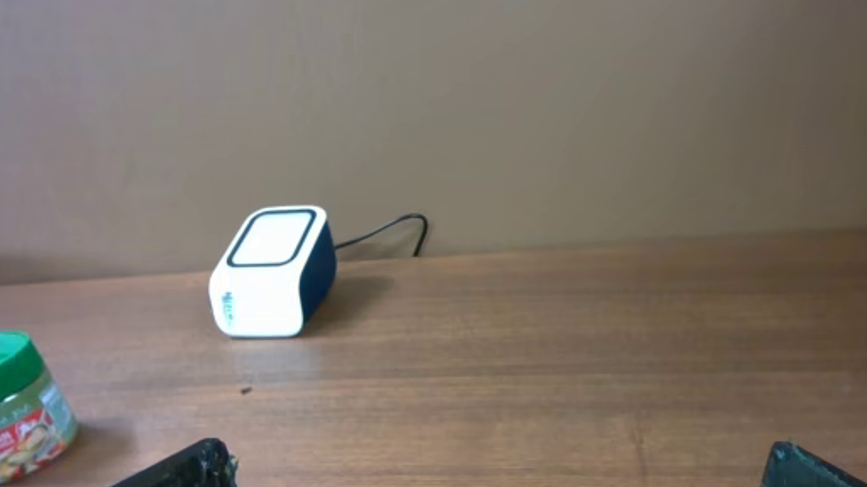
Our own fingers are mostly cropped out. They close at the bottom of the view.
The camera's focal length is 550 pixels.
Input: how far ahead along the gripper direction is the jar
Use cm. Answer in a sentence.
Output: To be level with the jar, the gripper must still advance 20.7 cm.
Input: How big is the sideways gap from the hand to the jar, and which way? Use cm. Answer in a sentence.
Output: Measured left/right from the fingertips, the jar sits 31.5 cm left.
